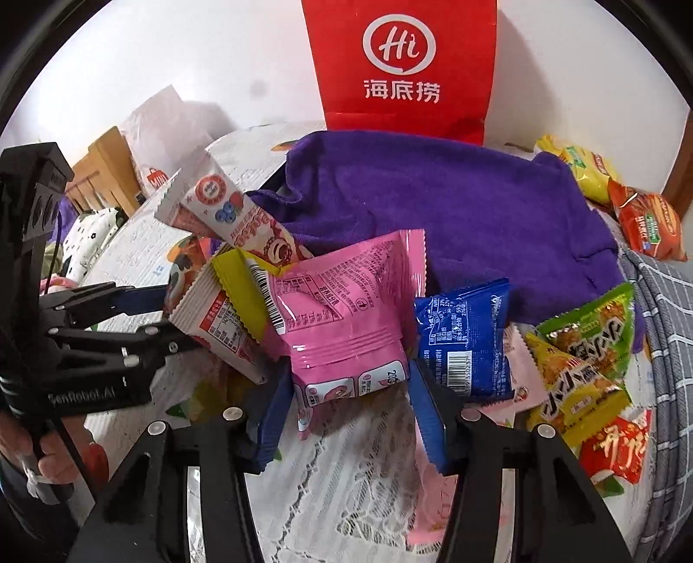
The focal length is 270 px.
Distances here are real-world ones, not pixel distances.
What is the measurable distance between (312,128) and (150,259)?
1.128ft

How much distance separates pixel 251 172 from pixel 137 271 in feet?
0.65

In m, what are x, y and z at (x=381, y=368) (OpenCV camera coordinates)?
(0.013, 0.032, 0.113)

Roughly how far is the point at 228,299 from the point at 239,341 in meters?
0.02

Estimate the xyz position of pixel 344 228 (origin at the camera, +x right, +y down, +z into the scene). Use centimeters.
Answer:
(-0.6, -5.7, 22.2)

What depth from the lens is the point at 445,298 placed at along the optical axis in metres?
0.12

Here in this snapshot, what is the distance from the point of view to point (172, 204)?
3.62 inches

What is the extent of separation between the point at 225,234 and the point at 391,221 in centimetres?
15.1

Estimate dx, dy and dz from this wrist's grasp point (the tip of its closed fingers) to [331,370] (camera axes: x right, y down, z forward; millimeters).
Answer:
(-10, -4, -19)

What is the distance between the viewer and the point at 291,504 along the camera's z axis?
0.355 feet

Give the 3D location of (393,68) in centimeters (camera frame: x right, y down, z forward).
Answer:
(4.9, -27.0, 23.0)

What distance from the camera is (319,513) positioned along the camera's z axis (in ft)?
0.34

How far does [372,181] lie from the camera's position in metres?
0.27

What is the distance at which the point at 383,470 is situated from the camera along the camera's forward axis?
0.391 feet

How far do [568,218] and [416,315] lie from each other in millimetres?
239

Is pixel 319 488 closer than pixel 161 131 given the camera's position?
Yes

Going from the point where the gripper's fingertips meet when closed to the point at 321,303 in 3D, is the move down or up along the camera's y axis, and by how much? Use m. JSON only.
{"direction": "up", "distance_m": 0.033}

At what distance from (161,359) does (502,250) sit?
0.24 m

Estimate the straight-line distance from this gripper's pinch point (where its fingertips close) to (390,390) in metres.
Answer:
0.03

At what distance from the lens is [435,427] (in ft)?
0.25

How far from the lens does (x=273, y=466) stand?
12.2 centimetres

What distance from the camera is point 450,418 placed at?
7.4 cm

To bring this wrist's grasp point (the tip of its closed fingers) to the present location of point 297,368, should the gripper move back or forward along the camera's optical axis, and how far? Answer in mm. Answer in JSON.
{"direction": "back", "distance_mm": 19}

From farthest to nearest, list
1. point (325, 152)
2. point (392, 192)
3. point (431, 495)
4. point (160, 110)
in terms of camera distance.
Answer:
1. point (160, 110)
2. point (325, 152)
3. point (392, 192)
4. point (431, 495)

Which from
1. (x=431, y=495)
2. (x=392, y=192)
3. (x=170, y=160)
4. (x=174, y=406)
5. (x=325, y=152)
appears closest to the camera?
(x=431, y=495)

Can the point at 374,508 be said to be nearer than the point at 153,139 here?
Yes

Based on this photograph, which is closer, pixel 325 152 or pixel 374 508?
pixel 374 508
